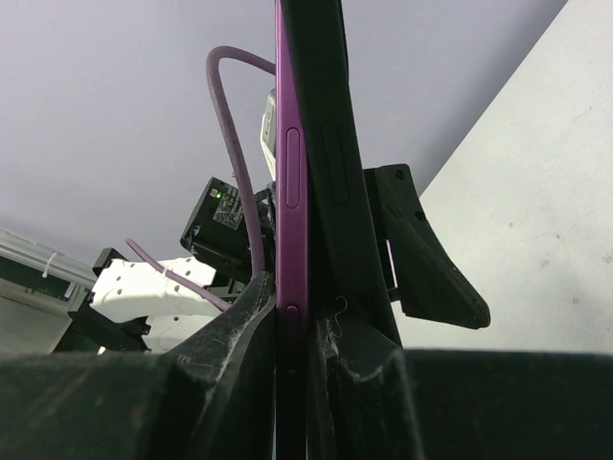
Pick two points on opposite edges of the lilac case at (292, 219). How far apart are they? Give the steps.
Physical size ≈ 7.1 cm
Edge pixels: (292, 68), (292, 368)
Apparent size = 368 − 68 = 300 px
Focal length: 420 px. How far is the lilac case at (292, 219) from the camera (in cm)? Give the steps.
Depth = focal length × physical size / apparent size = 420 × 7.1 / 300 = 9.9 cm
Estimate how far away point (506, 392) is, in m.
0.031
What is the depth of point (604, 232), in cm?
38.6
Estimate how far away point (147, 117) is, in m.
0.690
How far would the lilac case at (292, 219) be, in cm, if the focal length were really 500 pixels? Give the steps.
Depth = focal length × physical size / apparent size = 500 × 7.1 / 300 = 11.8 cm
